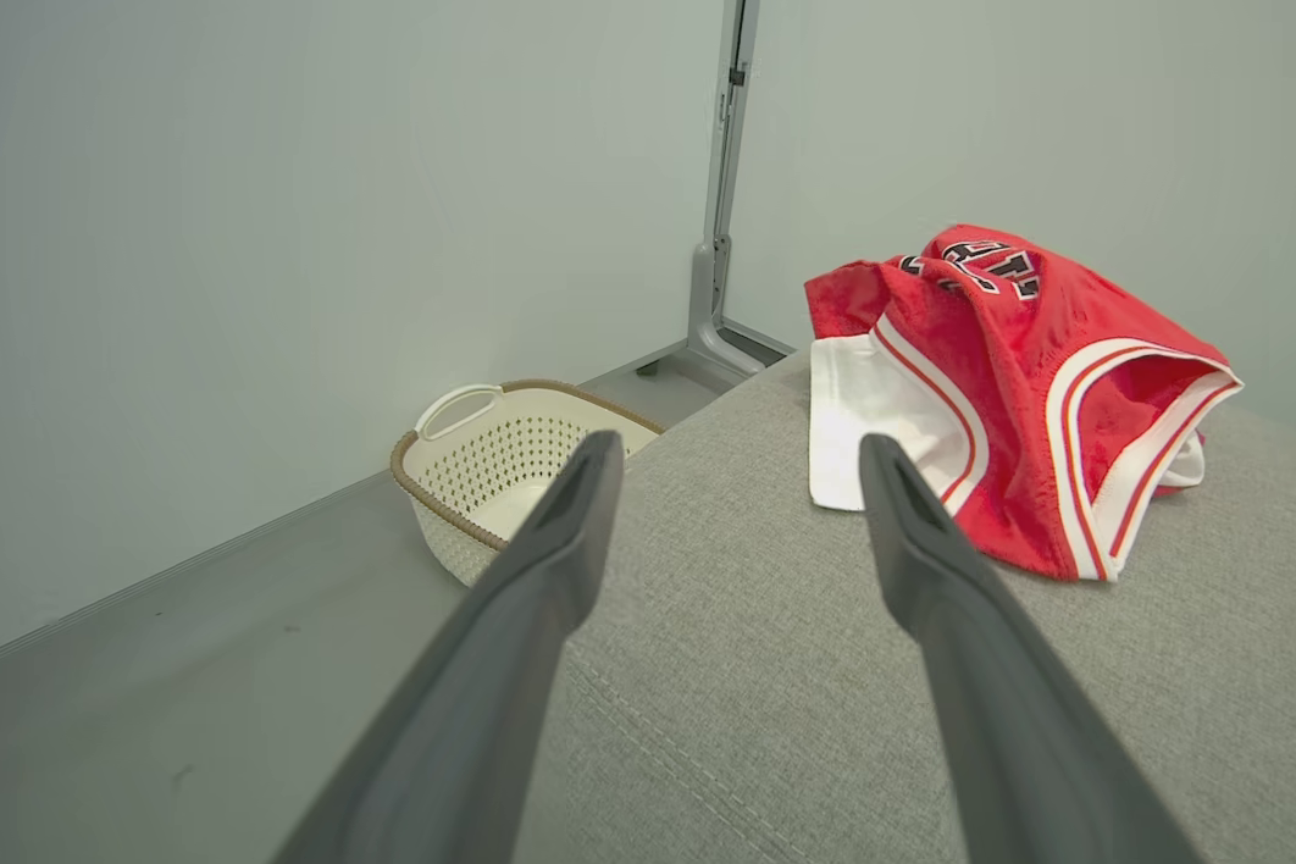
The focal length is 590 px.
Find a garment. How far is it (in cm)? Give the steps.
Location: (1040, 388)
Edges: (817, 339), (1202, 459)
Size in pixels = √((1202 - 817)² + (459 - 339)²) = 403 px
Real size ≈ 21.8 cm
Depth = focal length × real size / size in pixels = 590 × 21.8 / 403 = 31.9 cm
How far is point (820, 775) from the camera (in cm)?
20.9
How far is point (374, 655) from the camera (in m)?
0.577
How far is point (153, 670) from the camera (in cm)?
53.9
